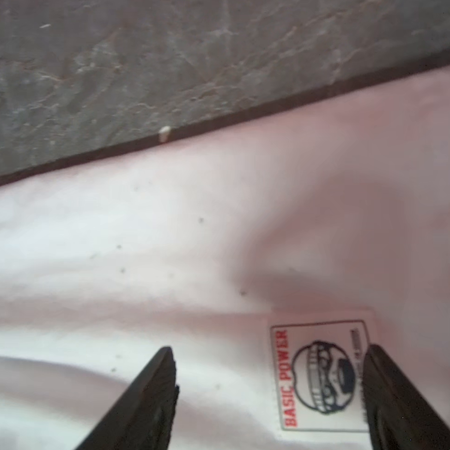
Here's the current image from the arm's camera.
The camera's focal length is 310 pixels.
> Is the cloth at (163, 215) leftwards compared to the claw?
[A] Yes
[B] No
A
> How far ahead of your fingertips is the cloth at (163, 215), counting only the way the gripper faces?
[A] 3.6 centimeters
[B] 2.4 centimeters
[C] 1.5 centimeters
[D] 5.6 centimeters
D
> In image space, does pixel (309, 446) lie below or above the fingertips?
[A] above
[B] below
B
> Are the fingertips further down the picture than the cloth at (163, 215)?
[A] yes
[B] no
A
